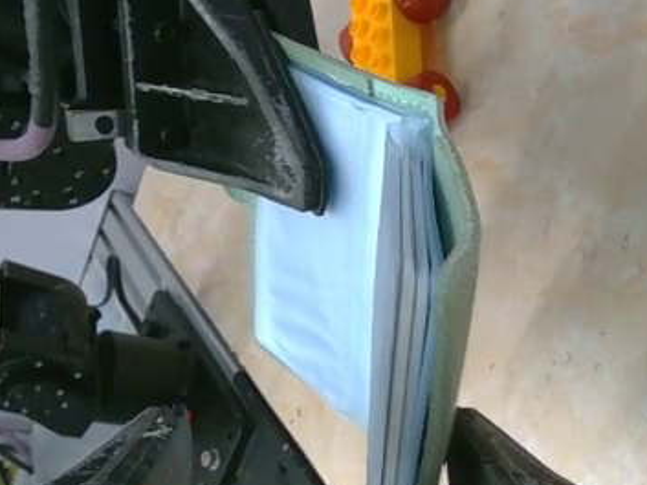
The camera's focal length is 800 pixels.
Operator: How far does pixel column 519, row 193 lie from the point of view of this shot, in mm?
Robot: Maybe 337 millimeters.
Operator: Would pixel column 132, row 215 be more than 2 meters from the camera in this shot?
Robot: no
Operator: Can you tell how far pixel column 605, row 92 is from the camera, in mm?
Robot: Its depth is about 312 millimeters.
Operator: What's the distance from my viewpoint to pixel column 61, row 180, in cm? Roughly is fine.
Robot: Close to 35 centimeters.
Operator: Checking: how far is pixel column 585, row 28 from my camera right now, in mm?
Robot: It's roughly 329 millimeters from the lens.
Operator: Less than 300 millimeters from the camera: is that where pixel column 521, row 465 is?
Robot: yes
